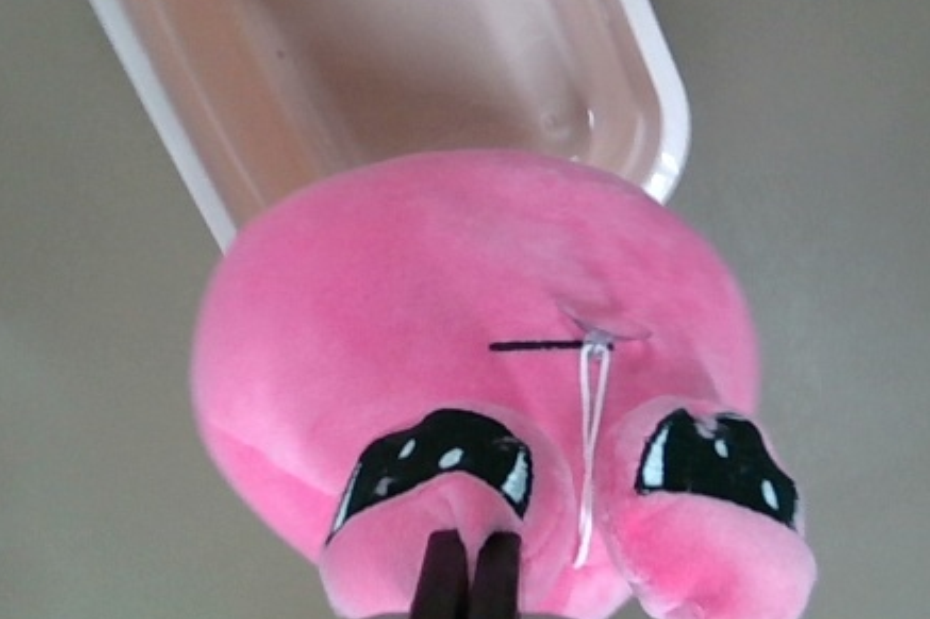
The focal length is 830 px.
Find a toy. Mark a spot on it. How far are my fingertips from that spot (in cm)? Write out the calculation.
Where the fingertips would meet: pixel (474, 577), depth ≈ 16.4 cm
Toy: pixel (473, 343), depth ≈ 19.7 cm
Forward = object depth - fingertip depth = 19.7 - 16.4 = 3.3 cm
Right of the fingertips ≈ -0.2 cm
Down from the fingertips ≈ -4.4 cm
Distance = √(forward² + right² + down²) = √(3.3² + (-0.2)² + (-4.4)²) = 5.5 cm
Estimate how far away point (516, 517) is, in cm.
15.7
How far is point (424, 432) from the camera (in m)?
0.170
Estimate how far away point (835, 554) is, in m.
0.590
